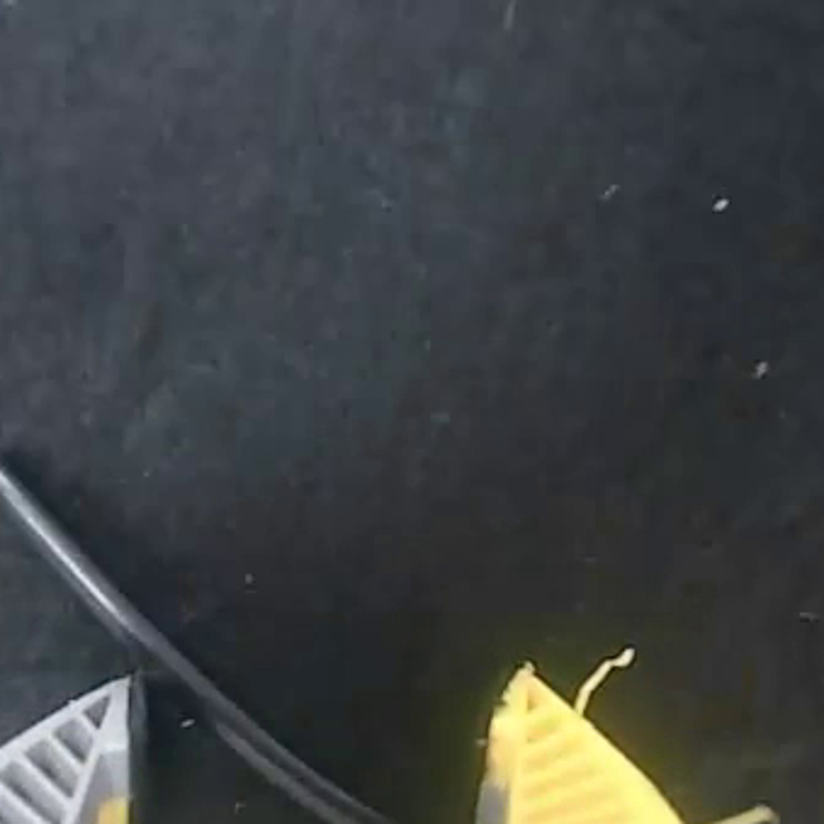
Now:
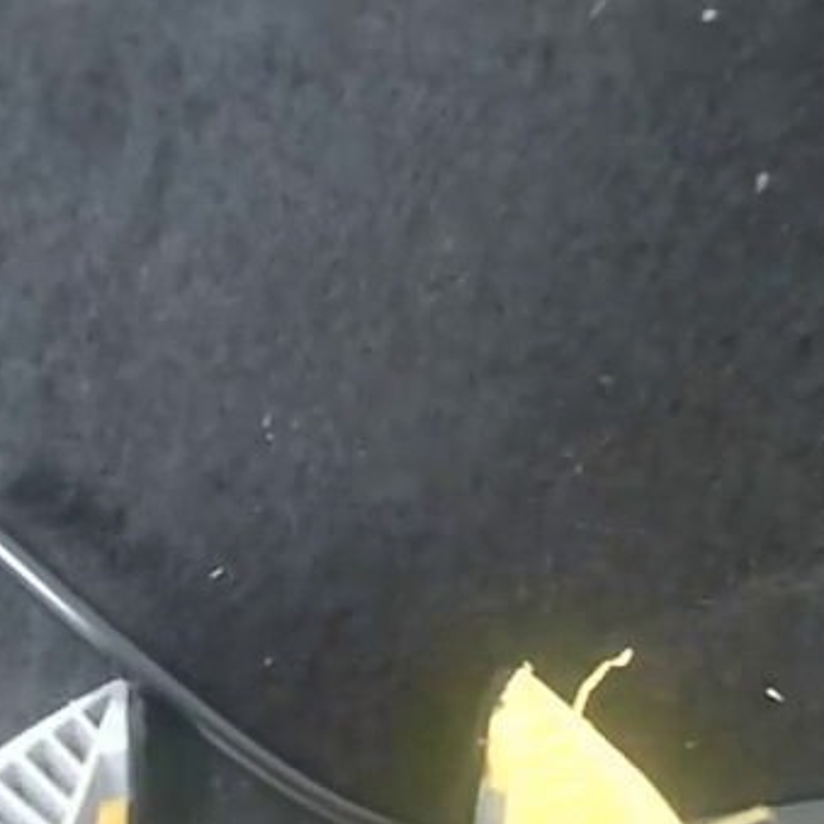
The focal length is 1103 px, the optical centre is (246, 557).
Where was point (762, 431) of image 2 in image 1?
[744, 607]
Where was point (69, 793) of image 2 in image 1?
on the gripper
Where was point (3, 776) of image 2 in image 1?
on the gripper
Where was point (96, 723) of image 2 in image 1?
on the gripper
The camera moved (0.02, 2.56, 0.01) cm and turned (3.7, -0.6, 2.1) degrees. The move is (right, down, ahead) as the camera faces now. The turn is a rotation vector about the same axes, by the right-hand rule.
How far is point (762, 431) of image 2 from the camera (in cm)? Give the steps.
Same point in image 1: (744, 607)
Lens distortion: small
Without the rotation = (744, 607) rotated by (-3.7, 0.6, -2.1) degrees = (763, 660)
Parallax in y = 660 - 431 = 229 px
Pixels from centre = 660 - 557 = 103 px
Depth = (focal length × move down - pixels from centre × move ahead) / parallax = (1103 × 2.56 - 103 × 0.01) / 229 = (2823.68 - 1.03) / 229 = 2822.65 / 229 = 12.3 cm
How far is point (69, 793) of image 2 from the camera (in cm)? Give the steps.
Same point in image 1: it moves with the camera, so can't triangulate
Estimated depth ≈ 10.7 cm
